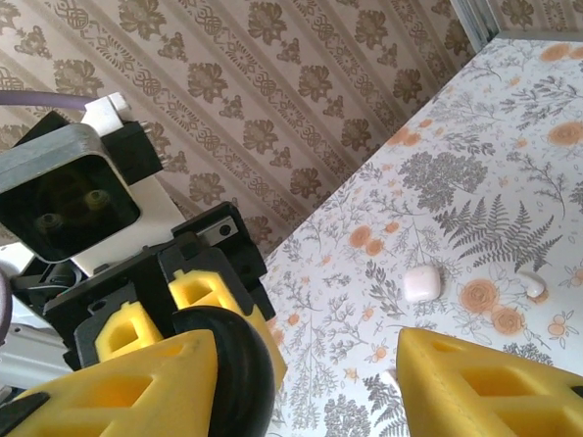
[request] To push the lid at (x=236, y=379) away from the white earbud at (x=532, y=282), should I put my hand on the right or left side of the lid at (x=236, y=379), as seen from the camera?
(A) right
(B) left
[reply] (A)
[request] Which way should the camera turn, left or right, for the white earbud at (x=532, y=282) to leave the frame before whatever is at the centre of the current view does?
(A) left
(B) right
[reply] (A)
